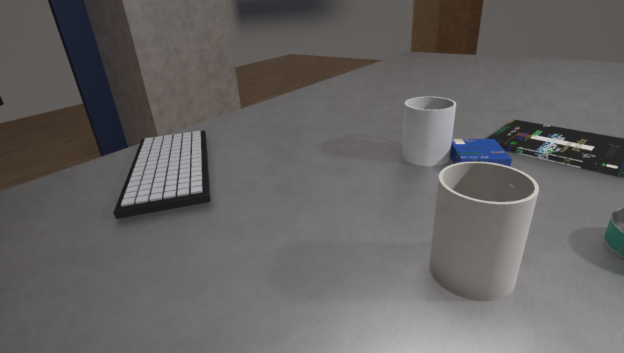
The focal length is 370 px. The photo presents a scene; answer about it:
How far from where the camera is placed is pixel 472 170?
1.231ft

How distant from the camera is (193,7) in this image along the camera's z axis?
2.205 m

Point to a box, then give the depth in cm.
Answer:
(478, 151), 58.6 cm

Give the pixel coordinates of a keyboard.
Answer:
(166, 175)

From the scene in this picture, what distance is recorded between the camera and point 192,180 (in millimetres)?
576

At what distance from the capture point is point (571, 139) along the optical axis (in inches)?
25.49

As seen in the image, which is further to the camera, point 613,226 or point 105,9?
point 105,9

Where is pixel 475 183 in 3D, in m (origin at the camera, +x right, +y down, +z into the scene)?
(0.169, 0.007, 0.381)

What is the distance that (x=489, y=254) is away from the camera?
32.4 cm

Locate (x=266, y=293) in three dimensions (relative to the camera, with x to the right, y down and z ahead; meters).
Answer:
(-0.046, 0.118, 0.373)

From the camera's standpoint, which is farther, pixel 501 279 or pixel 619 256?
pixel 619 256

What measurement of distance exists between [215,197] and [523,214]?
407 mm

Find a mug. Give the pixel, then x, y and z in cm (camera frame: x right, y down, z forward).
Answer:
(427, 130), at (18.3, -7.3, 58.5)

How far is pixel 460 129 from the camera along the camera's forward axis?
29.77 inches

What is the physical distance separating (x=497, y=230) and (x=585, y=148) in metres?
0.431

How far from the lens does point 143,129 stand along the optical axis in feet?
7.570

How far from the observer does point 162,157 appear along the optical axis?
0.666 meters

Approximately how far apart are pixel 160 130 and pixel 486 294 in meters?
2.204

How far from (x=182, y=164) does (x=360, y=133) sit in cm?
35.5

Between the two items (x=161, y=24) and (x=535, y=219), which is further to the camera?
(x=161, y=24)
